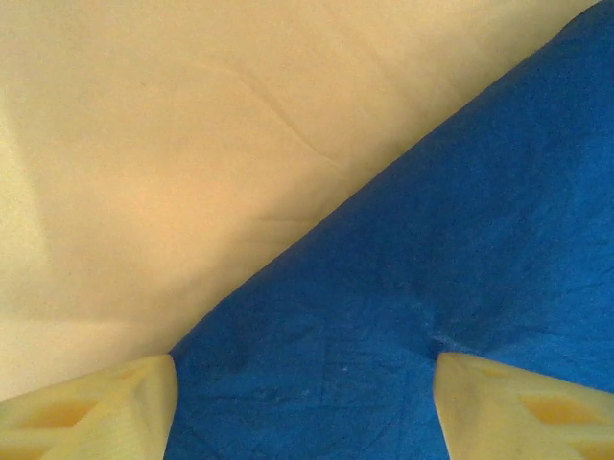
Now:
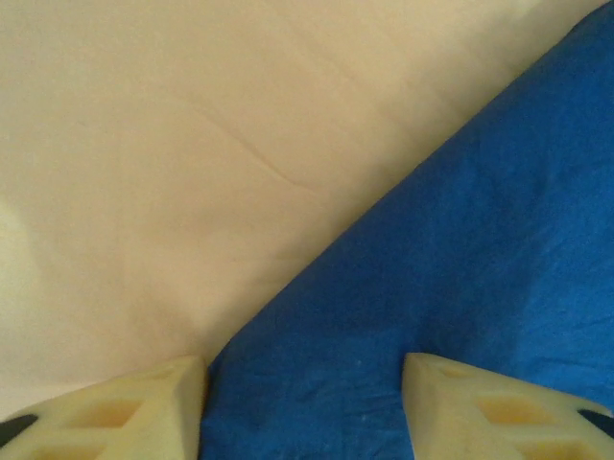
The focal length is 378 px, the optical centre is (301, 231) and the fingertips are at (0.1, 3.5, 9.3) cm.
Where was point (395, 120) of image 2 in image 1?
[404, 96]
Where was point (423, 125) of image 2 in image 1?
[428, 101]
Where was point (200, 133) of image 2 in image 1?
[241, 99]
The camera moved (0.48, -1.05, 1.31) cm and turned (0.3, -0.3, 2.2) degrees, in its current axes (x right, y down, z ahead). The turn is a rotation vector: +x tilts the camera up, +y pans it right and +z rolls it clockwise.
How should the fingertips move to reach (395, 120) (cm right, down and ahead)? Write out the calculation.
Match in image 1: (404, 96)
Lens distortion: small
With the camera's turn undone = (404, 96) rotated by (-0.3, 0.3, -2.2) degrees = (401, 94)
Shift in y = 94 - 120 = -26 px
Pixels from centre = 94 - 231 = -137 px
Depth = (focal length · move down - pixels from centre · move ahead) / shift = (378 · (-1.05) - (-137) · 1.31) / (-26) = (-396.9 - (-179.47)) / (-26) = -217.43 / (-26) = 8.4 cm
Right of the camera = (x - centre x) · depth / focal length = (395 - 301) · 8.4 / 378 = 2.1 cm
Down from the camera = (y - centre y) · depth / focal length = (120 - 231) · 8.4 / 378 = -2.5 cm
From the fingertips = (right, down, depth) - fingertips = (2.1, -2.5, 8.4) - (0.1, 3.5, 9.3) = (2.0, -6.0, -0.9) cm
Between the fingers? no
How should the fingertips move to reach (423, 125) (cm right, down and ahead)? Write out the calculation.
Match in image 1: (428, 101)
Lens distortion: small
With the camera's turn undone = (428, 101) rotated by (-0.3, 0.3, -2.2) degrees = (425, 98)
Shift in y = 98 - 125 = -27 px
Pixels from centre = 98 - 231 = -133 px
Depth = (focal length · move down - pixels from centre · move ahead) / shift = (378 · (-1.05) - (-133) · 1.31) / (-27) = (-396.9 - (-174.23)) / (-27) = -222.67 / (-27) = 8.2 cm
Right of the camera = (x - centre x) · depth / focal length = (423 - 301) · 8.2 / 378 = 2.6 cm
Down from the camera = (y - centre y) · depth / focal length = (125 - 231) · 8.2 / 378 = -2.3 cm
From the fingertips = (right, down, depth) - fingertips = (2.6, -2.3, 8.2) - (0.1, 3.5, 9.3) = (2.5, -5.8, -1.1) cm
Between the fingers? no
